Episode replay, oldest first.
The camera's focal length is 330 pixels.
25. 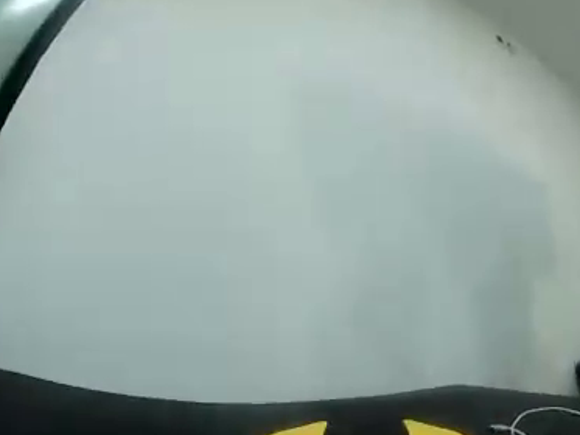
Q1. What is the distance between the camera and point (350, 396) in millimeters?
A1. 580

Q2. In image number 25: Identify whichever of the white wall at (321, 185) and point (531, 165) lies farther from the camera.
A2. point (531, 165)

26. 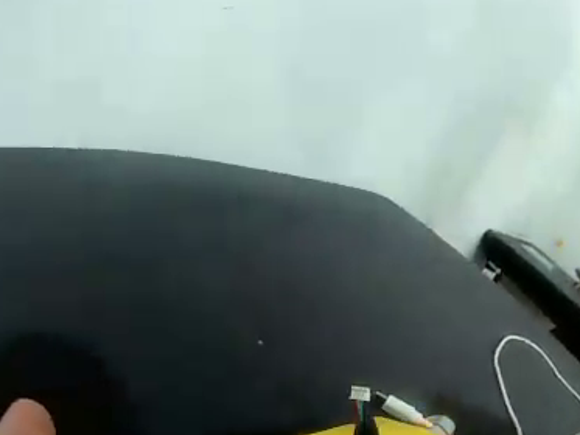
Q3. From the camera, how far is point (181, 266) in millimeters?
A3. 184

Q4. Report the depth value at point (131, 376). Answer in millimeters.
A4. 109

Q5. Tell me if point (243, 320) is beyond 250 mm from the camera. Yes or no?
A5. No

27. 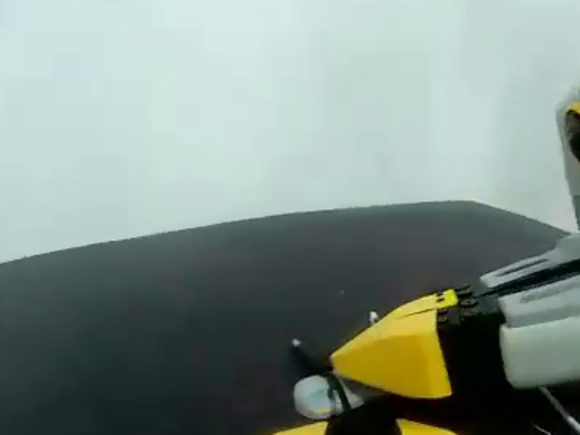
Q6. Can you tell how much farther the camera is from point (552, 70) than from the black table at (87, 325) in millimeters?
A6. 325

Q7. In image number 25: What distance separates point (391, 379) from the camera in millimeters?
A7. 612

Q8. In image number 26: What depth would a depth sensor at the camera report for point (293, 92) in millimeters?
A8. 373

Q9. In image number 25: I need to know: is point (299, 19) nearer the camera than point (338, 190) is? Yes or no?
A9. No

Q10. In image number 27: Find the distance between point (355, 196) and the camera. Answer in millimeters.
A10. 486

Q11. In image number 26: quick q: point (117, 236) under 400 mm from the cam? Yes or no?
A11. Yes

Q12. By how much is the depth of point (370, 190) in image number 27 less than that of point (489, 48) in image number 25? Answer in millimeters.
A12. 613

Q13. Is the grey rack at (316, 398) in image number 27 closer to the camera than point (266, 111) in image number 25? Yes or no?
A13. Yes

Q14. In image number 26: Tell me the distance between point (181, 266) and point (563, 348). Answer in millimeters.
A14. 478

